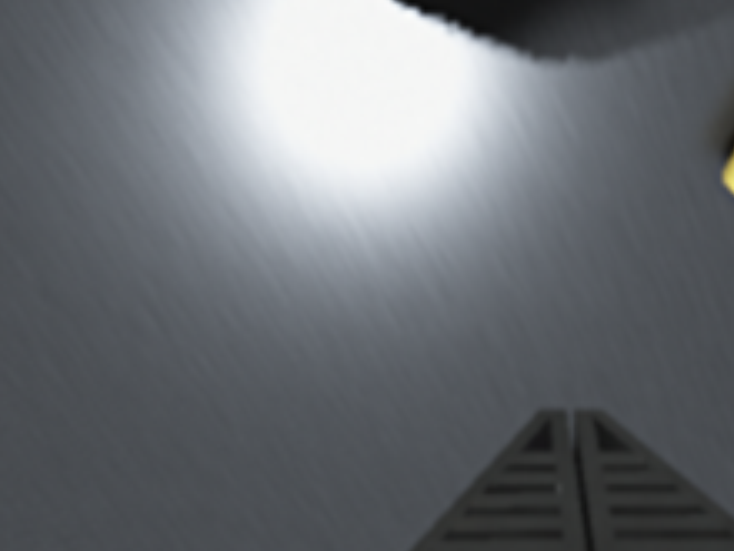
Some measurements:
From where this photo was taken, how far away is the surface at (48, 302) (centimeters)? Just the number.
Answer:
25.5
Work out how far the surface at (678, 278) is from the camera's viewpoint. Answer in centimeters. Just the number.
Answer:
24.6
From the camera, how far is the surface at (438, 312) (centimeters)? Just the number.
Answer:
25.3
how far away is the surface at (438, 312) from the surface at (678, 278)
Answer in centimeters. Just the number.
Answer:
5.4
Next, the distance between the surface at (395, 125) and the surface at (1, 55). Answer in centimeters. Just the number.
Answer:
7.8
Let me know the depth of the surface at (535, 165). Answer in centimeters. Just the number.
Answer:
23.4
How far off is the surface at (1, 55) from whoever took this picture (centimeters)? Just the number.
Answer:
22.7
